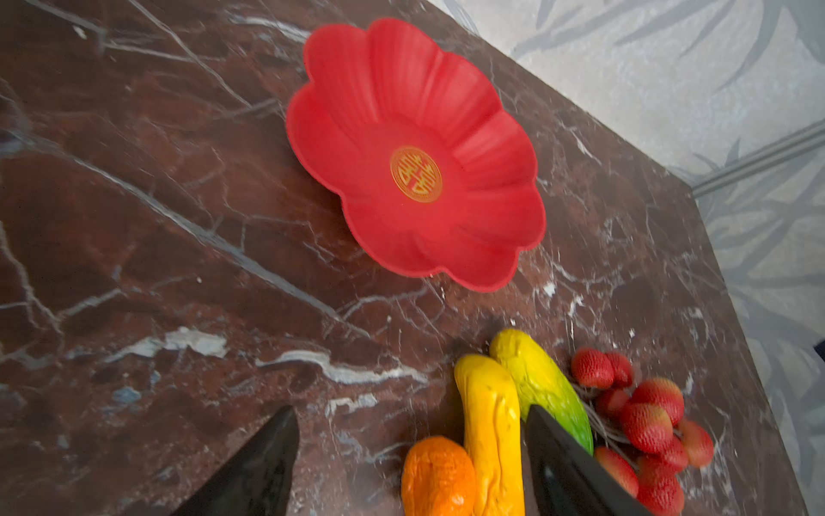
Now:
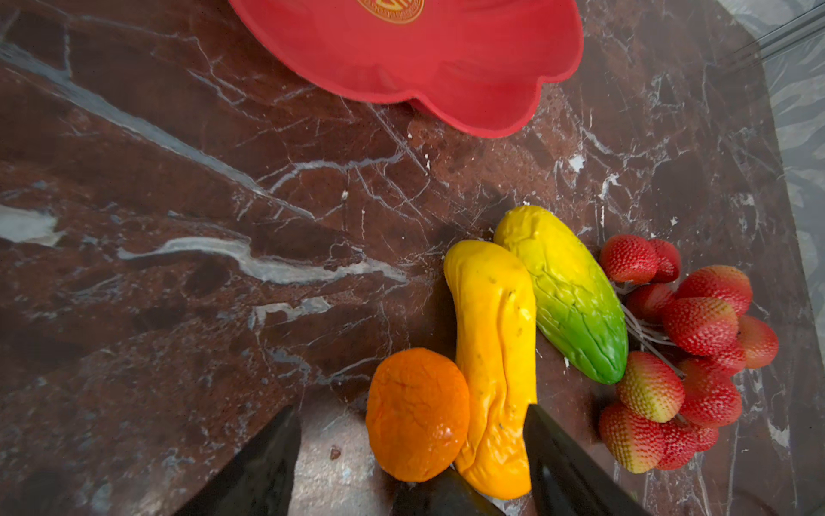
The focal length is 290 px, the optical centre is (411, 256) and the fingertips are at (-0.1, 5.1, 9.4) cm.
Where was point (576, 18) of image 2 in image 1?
[540, 205]
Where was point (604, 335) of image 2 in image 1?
[572, 432]
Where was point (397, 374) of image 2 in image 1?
[426, 456]
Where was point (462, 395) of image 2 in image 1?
[470, 474]
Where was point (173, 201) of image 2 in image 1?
[288, 327]
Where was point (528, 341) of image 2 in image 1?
[515, 435]
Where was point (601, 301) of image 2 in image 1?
[568, 405]
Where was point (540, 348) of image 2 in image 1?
[524, 439]
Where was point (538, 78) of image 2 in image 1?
[517, 247]
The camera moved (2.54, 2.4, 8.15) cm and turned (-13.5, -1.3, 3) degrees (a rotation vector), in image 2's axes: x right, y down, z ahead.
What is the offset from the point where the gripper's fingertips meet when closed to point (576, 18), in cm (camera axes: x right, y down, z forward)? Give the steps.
In image 1: (540, 205)
Lens distortion: small, but non-square pixels can throw off triangulation
Depth by eye: about 19.2 cm
Right of the camera: about 11.0 cm
Down from the camera: about -14.8 cm
Offset = (right, down, depth) - fingertips = (11.0, -14.8, 19.2) - (-0.1, 5.1, 9.4) = (11.1, -19.9, 9.8) cm
Would closing now pinch that exact spot? no
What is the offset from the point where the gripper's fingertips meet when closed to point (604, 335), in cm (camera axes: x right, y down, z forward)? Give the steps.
In image 1: (572, 432)
Lens distortion: small
With the camera's turn undone = (572, 432) rotated by (13.5, 1.3, -3) degrees = (571, 343)
Disparity in x = 571 - 604 = -33 px
Pixels from centre = 571 - 411 = 160 px
Depth = (focal length * move right - pixels from centre * move ahead) / disparity = (290 * 2.54 - 160 * 8.15) / (-33) = (736.6 - 1304) / (-33) = -567.4 / (-33) = 17.2 cm
Right of the camera: about 11.5 cm
Down from the camera: about 4.3 cm
Offset = (right, down, depth) - fingertips = (11.5, 4.3, 17.2) - (-0.1, 5.1, 9.4) = (11.6, -0.8, 7.8) cm
Would closing now pinch that exact spot? no
